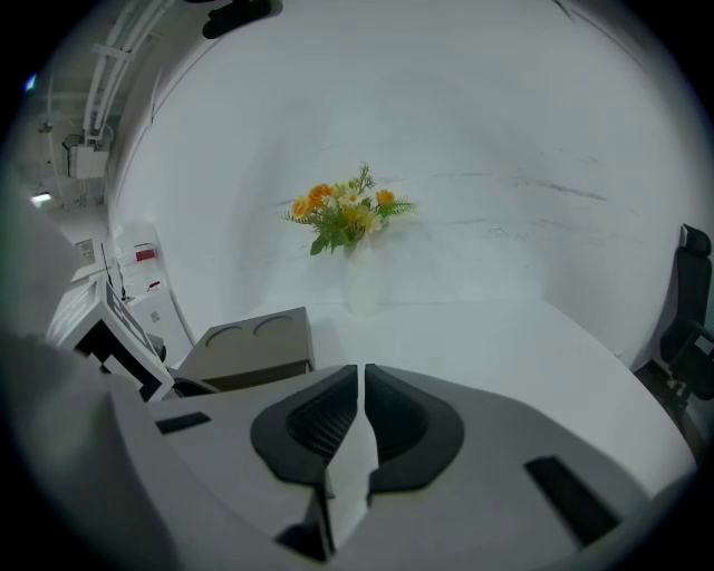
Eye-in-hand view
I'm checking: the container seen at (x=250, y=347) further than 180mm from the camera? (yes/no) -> yes
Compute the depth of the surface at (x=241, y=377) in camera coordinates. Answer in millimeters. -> 185
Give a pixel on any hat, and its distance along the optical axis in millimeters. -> not visible
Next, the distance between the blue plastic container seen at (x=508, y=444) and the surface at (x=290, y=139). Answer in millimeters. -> no blue plastic container visible
